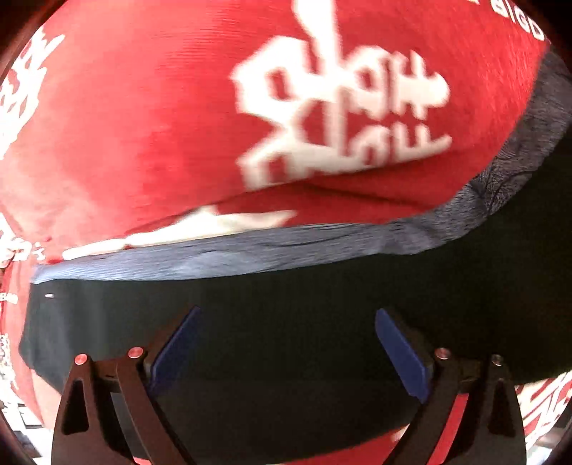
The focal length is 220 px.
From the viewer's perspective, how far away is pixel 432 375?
0.197 feet

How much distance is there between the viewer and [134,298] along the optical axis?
148 mm

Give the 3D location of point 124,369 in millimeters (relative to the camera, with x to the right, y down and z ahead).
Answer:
(-62, 48, 56)

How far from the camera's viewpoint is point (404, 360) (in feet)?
0.26

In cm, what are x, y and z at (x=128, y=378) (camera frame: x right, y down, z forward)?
(-5.7, 4.9, 5.3)

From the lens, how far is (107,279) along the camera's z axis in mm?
154

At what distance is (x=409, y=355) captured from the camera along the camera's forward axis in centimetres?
7.5

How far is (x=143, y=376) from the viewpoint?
6.0cm

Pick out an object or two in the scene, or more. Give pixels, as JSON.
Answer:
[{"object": "red printed cloth", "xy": [142, 124]}]

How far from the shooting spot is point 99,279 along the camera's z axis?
15.4cm

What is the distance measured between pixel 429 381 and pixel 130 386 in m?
0.11

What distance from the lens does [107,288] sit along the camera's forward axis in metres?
0.15
